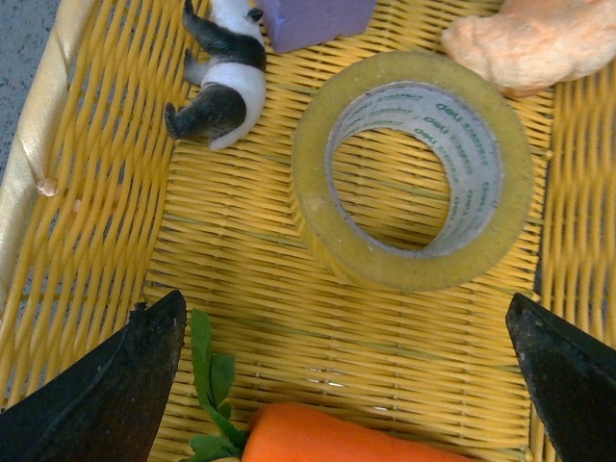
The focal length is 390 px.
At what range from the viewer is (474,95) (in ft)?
0.57

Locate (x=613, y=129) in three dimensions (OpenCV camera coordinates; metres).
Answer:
(0.162, -0.057, 0.202)

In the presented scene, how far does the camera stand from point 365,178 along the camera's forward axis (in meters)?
0.22

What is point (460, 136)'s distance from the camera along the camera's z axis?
0.19m

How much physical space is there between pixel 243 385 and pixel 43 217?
118 mm

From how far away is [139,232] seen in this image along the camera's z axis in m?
0.19

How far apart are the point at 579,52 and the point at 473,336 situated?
152 millimetres

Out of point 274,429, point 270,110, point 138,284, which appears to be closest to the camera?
point 274,429

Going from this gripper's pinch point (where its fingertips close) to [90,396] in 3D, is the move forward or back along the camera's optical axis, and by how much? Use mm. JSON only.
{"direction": "back", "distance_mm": 38}

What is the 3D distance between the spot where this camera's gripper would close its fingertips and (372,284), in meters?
0.06

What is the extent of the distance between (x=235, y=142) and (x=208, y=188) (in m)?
0.03

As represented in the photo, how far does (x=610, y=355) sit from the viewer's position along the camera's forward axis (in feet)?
0.25

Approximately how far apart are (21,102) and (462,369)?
0.923ft

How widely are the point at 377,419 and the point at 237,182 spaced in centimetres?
14.4

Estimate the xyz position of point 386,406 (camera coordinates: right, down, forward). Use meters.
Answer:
(0.041, 0.088, 0.198)

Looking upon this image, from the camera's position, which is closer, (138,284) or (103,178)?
(103,178)

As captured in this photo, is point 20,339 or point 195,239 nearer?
point 20,339

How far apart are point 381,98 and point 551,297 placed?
142 mm

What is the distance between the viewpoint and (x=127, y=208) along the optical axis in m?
0.18

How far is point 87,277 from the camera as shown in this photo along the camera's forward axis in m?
0.16

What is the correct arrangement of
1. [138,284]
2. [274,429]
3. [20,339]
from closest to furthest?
[20,339], [274,429], [138,284]

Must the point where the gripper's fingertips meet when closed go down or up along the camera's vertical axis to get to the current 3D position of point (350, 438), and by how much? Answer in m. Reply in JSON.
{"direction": "down", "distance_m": 0.071}

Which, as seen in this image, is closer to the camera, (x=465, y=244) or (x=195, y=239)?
(x=465, y=244)

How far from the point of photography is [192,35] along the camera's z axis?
18.3cm

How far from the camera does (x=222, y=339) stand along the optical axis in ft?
0.64

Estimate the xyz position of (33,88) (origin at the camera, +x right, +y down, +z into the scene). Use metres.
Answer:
(-0.102, -0.055, 0.142)

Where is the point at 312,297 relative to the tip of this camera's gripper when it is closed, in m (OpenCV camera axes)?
(-0.008, 0.014, 0.101)
